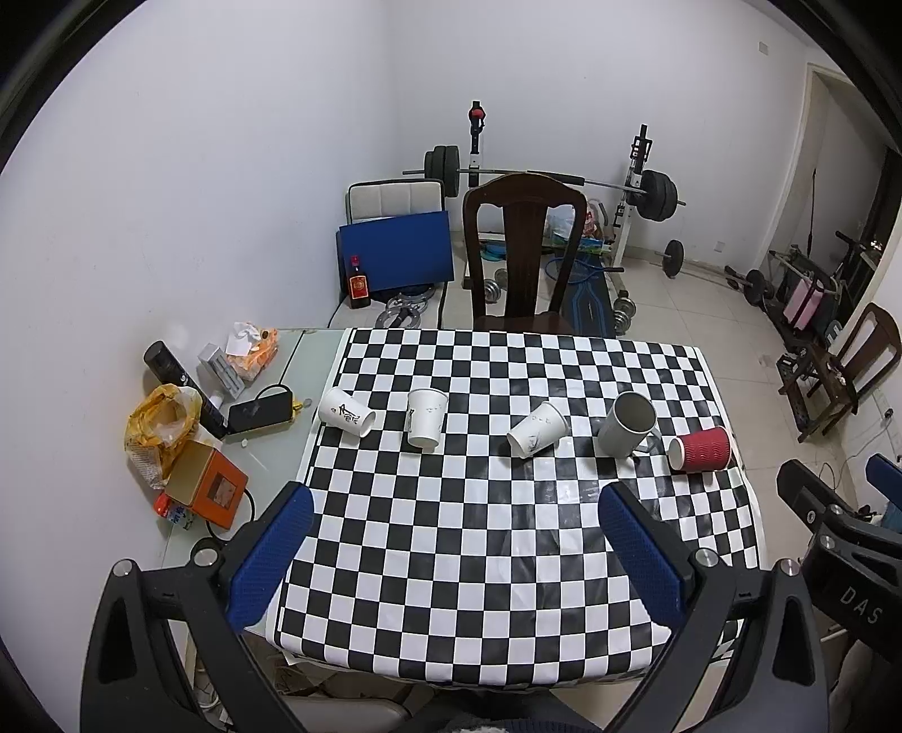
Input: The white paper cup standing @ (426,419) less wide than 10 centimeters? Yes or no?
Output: yes
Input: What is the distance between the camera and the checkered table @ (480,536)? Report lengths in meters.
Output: Maybe 0.487 meters.
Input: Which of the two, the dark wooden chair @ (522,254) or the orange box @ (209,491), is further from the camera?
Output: The dark wooden chair, by depth.
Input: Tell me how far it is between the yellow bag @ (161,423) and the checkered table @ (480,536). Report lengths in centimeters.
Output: Roughly 53.8 centimeters.
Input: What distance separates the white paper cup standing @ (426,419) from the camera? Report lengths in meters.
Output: Maybe 0.557 meters.
